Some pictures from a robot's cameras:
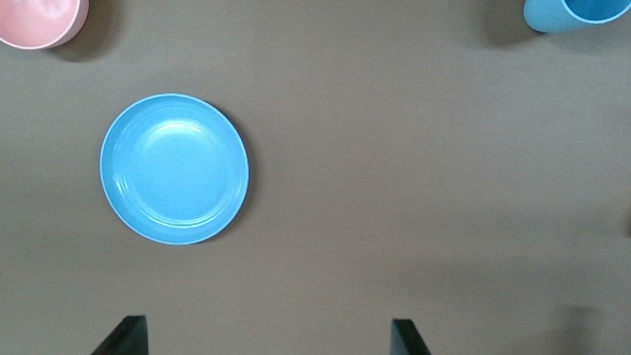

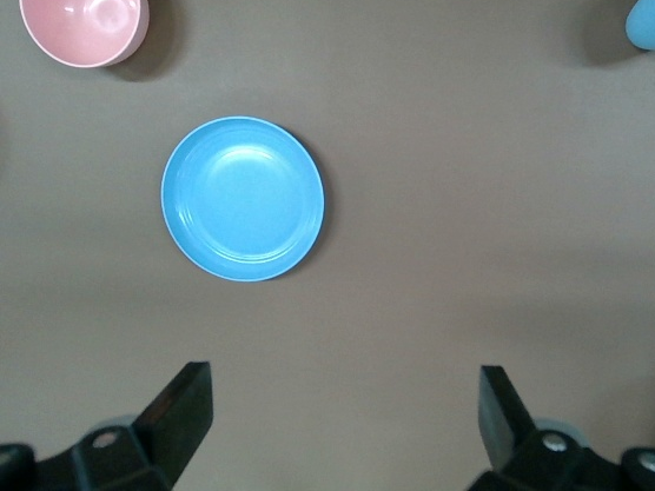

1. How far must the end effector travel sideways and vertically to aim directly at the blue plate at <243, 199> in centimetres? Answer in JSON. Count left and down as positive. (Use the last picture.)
{"left_cm": 15.4, "down_cm": -2.6}
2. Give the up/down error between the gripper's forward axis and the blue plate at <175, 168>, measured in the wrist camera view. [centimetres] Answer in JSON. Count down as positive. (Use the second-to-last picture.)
{"down_cm": -2.5}
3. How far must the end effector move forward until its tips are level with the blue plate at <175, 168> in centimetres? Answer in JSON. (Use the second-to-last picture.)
{"answer_cm": 40.2}
